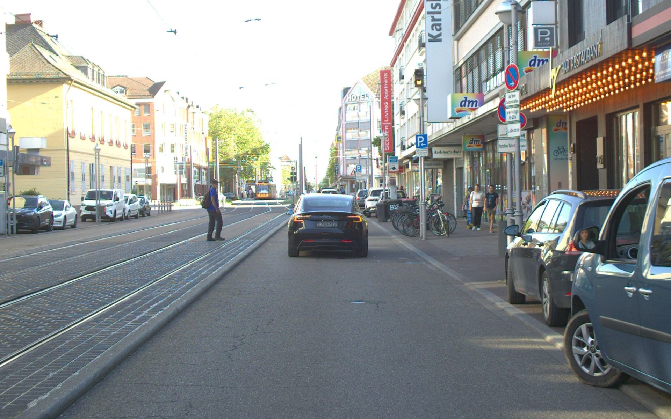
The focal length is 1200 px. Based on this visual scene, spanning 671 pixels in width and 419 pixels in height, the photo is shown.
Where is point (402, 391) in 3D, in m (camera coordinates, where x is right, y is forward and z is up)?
(0.54, 9.29, -1.43)

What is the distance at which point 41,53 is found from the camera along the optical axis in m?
78.6

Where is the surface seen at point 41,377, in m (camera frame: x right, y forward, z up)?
(-2.26, 9.26, -1.33)

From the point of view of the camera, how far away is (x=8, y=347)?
37.6 ft

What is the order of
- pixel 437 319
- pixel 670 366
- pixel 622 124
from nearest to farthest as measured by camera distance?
pixel 670 366 → pixel 437 319 → pixel 622 124

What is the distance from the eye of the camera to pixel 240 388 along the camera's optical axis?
9.24 metres

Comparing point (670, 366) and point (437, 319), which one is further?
point (437, 319)

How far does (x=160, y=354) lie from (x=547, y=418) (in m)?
4.32

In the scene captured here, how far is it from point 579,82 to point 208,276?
326 inches

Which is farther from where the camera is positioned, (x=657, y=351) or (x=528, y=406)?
(x=528, y=406)

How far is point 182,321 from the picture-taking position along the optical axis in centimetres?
1379

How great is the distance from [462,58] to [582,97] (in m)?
29.8

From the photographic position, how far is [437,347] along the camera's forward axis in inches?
457

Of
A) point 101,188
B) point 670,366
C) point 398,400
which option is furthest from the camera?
point 101,188

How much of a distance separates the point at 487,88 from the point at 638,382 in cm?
4105

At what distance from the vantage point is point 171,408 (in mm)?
8355

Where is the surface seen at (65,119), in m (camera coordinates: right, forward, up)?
(-17.21, 77.01, 5.45)

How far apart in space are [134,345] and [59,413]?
3213 mm

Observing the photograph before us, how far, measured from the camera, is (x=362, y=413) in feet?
27.0

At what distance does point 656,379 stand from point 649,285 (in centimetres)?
64

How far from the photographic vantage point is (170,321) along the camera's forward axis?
520 inches

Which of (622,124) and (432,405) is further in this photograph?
(622,124)

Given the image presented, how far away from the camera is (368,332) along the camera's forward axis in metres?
12.9
